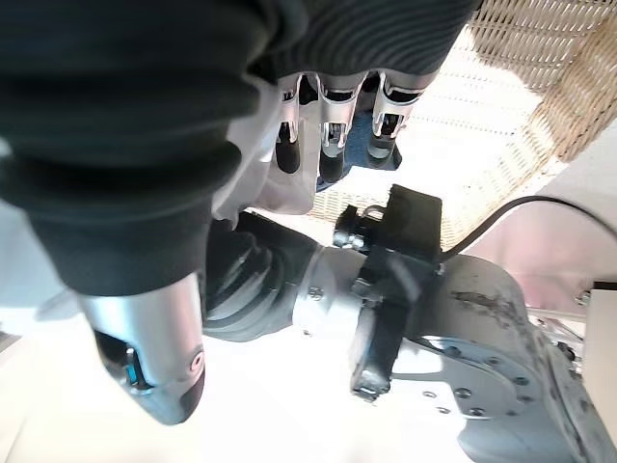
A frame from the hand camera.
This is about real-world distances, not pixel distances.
Can you measure pixel column 431, row 394 to pixel column 306, row 198? Reply in plain English.
Answer:
About 13.7 cm, straight-line.
How far from the camera would you say pixel column 378, row 348 is? Reply in plain English.
Answer:
13.5 cm or so.
What's the range from the camera to pixel column 67, row 272? Reply in plain English.
Answer:
That's 6.6 cm.
